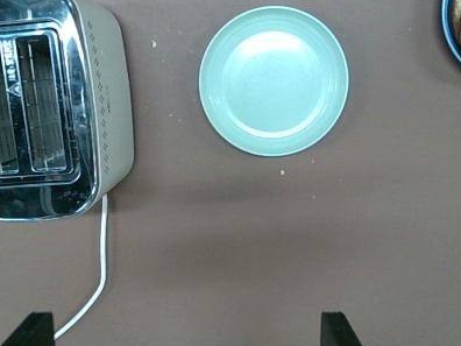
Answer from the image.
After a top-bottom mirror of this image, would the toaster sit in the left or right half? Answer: left
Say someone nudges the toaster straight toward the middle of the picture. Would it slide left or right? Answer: right
